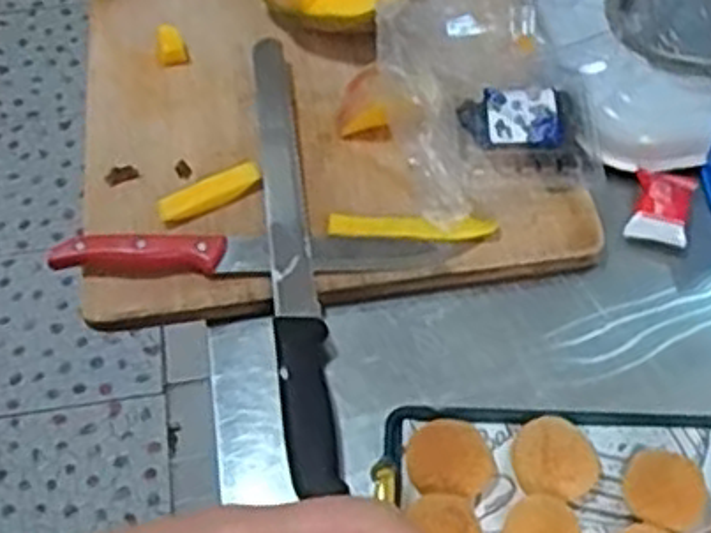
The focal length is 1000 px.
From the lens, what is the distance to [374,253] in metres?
0.681

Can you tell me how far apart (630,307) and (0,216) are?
1.227 m

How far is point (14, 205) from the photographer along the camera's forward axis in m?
1.658

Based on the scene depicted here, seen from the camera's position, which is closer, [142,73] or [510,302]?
[510,302]

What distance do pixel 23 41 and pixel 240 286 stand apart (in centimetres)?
136.6

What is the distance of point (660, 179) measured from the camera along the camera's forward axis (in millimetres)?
711

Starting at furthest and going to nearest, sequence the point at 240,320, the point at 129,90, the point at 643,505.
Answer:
1. the point at 129,90
2. the point at 240,320
3. the point at 643,505

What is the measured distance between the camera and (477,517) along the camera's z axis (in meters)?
0.580

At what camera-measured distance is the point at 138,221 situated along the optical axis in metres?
0.703

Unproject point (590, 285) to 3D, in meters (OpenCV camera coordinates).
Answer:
(0.164, 0.013, 0.699)

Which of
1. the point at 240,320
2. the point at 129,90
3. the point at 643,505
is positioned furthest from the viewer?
the point at 129,90

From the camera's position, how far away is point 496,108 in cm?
69.6

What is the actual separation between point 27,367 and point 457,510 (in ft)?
3.577

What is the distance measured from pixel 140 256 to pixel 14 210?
107.3 cm

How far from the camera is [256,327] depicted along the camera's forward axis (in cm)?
67.0

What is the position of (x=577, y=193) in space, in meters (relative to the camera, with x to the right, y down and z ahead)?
(0.154, -0.051, 0.692)

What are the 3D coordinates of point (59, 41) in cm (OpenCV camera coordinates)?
(-54.4, -41.3, 184.5)

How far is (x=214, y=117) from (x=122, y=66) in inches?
3.65

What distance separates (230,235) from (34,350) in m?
0.937

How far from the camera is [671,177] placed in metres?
0.713

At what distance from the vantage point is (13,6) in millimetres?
1895

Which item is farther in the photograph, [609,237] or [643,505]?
[609,237]
